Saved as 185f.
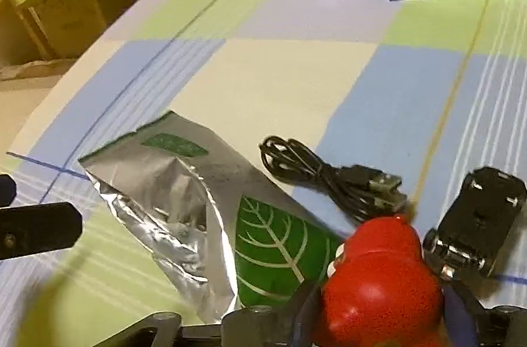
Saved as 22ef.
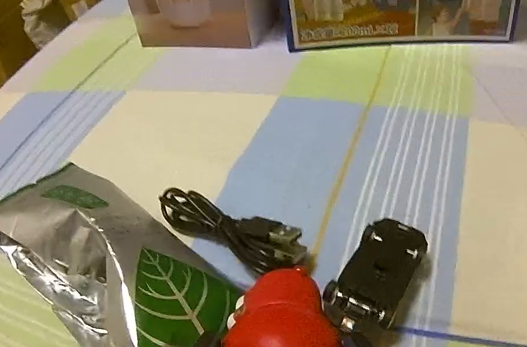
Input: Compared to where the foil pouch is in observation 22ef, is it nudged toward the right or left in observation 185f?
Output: right
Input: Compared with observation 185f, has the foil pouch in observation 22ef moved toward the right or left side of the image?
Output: left
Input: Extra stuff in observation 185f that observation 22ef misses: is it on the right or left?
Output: left
